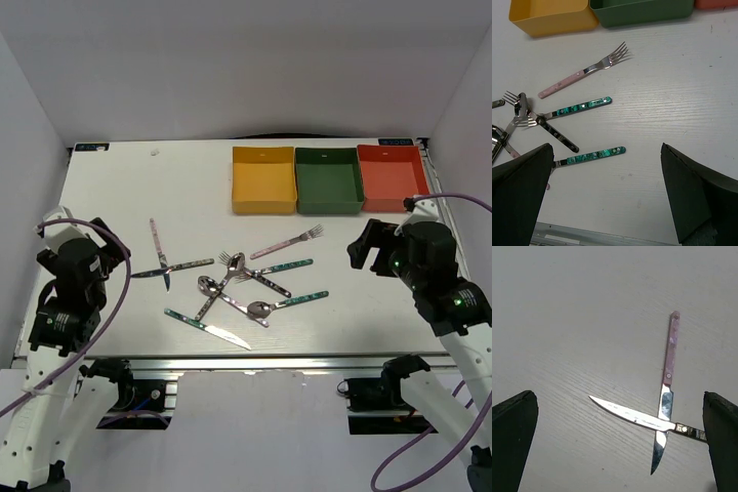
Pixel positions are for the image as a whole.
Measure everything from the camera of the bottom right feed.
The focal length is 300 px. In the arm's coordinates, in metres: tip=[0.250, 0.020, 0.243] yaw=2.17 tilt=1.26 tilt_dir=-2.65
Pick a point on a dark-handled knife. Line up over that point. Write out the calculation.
Dark-handled knife: pixel (628, 414)
Where the gripper would land: (570, 443)
Error right in the picture ≈ 0.073 m
Error up in the picture ≈ 0.038 m
Picture right, in the arm's axes = (cos(yaw), sin(yaw)) = (cos(2.17), sin(2.17)) = (-0.564, 0.826)
Picture up, in the arm's axes = (-sin(yaw), cos(yaw)) = (-0.826, -0.564)
Move = error right × picture right + error up × picture up = 0.073 × (-0.564, 0.826) + 0.038 × (-0.826, -0.564) = (-0.073, 0.039) m
New position = tip + move = (0.250, 0.020) + (-0.073, 0.039) = (0.177, 0.059) m
Distance to move = √((-0.073)² + 0.039²) = 0.083 m
Already lined up (within 0.02 m)? 0.083 ≥ 0.02, so no
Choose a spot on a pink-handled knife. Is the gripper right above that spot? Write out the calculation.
Pink-handled knife: pixel (669, 362)
Where the gripper would land: (570, 443)
Error right in the picture ≈ 0.132 m
Error up in the picture ≈ 0.115 m
Picture right, in the arm's axes = (cos(yaw), sin(yaw)) = (cos(2.17), sin(2.17)) = (-0.564, 0.826)
Picture up, in the arm's axes = (-sin(yaw), cos(yaw)) = (-0.826, -0.564)
Move = error right × picture right + error up × picture up = 0.132 × (-0.564, 0.826) + 0.115 × (-0.826, -0.564) = (-0.169, 0.044) m
New position = tip + move = (0.250, 0.020) + (-0.169, 0.044) = (0.081, 0.064) m
Distance to move = √((-0.169)² + 0.044²) = 0.175 m
Lined up (within 0.02 m)? 0.175 ≥ 0.02, so no
